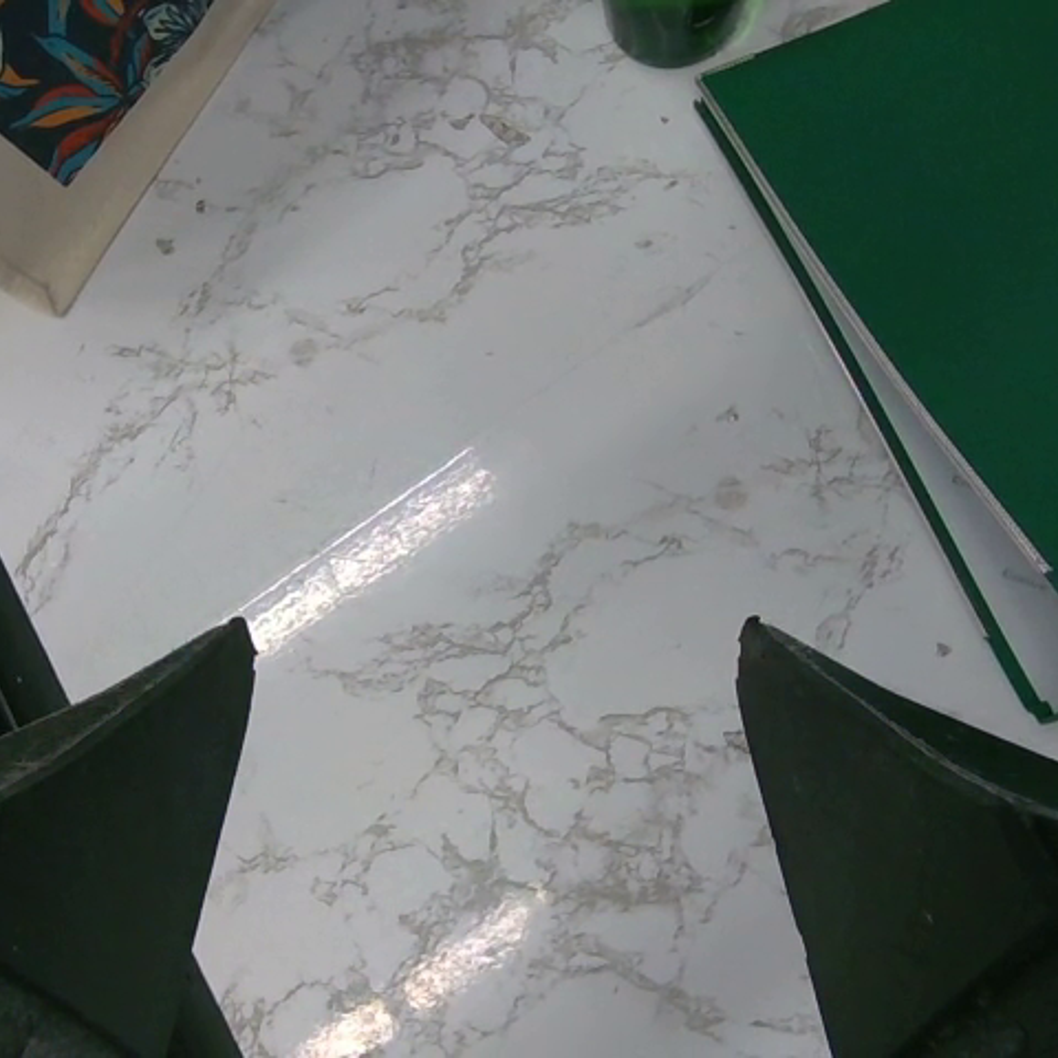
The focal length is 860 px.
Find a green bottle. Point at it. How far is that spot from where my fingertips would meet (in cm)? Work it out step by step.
Where the fingertips would meet: pixel (491, 651), depth ~ 14.9 cm
Green bottle: pixel (666, 34), depth ~ 35.8 cm
Forward = object depth - fingertip depth = 35.8 - 14.9 = 20.9 cm
Right of the fingertips ~ 7.1 cm
Down from the fingertips ~ -22.9 cm
Distance = sqrt(forward**2 + right**2 + down**2) = sqrt(20.9**2 + 7.1**2 + (-22.9)**2) = 31.8 cm
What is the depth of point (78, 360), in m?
0.40
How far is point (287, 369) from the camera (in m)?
0.38
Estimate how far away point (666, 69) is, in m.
0.38
